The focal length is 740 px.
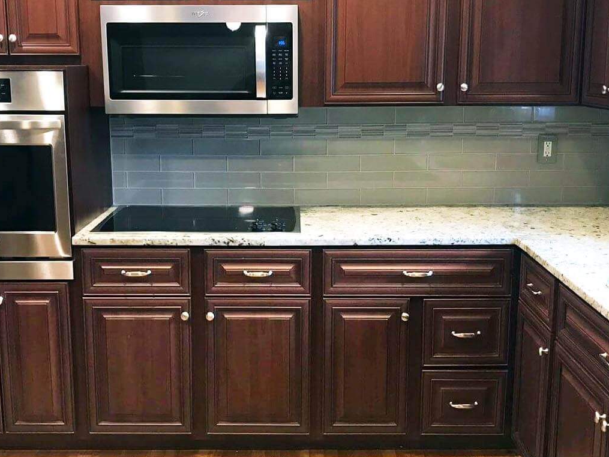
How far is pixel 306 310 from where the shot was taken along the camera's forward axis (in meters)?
2.83

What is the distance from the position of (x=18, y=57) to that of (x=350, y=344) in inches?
68.6

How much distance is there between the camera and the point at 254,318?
2.84 metres

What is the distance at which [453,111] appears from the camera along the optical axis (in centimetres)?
331

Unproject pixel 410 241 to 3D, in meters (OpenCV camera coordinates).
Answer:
(0.39, 0.05, 2.77)

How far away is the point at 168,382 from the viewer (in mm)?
2889

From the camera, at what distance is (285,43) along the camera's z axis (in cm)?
286

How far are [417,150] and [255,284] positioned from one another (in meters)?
1.04

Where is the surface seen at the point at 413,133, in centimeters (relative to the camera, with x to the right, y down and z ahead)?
(49, -43, 333)

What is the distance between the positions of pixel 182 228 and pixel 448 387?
3.95 ft

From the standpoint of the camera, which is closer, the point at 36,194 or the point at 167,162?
the point at 36,194

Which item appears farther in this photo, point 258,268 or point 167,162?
point 167,162

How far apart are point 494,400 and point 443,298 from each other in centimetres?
46

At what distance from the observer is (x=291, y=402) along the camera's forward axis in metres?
2.91

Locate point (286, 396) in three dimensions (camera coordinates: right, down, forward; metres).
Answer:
(-0.07, 0.65, 2.91)

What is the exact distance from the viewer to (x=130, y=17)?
284 cm

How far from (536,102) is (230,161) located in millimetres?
1334

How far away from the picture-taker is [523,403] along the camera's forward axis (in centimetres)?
277

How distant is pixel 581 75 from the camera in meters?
2.96

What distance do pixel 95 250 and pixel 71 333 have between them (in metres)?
0.35
